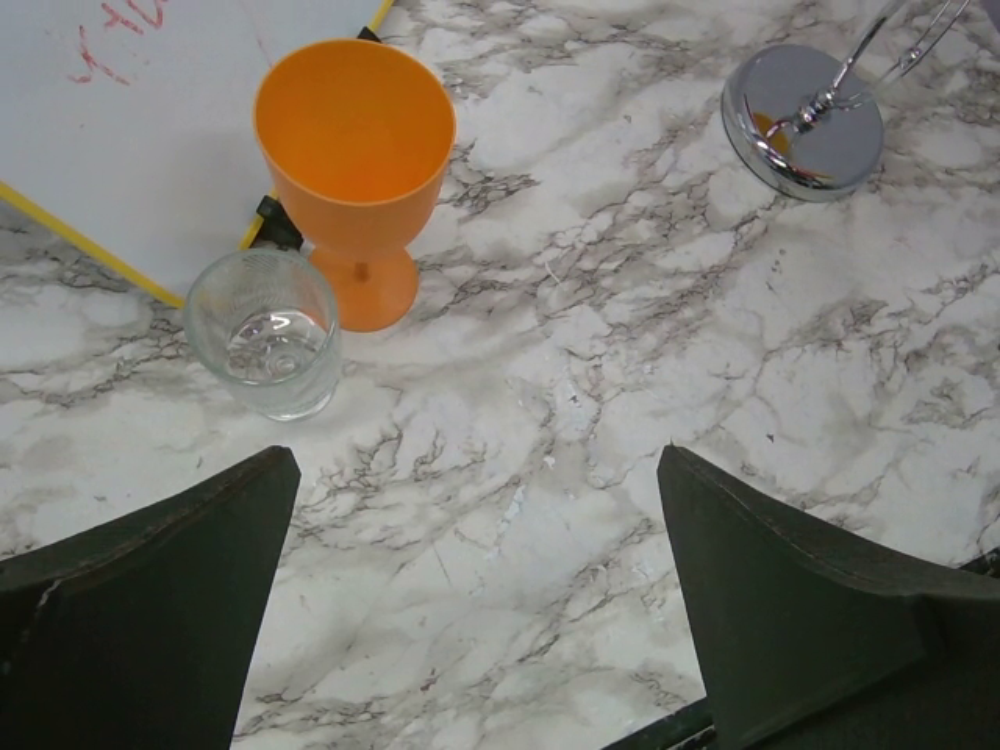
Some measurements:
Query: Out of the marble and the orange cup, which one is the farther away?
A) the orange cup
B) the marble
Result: B) the marble
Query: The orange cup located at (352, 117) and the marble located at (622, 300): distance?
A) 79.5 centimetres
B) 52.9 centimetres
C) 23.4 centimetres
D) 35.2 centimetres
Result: C) 23.4 centimetres
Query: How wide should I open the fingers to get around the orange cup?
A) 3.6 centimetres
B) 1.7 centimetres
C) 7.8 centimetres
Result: C) 7.8 centimetres
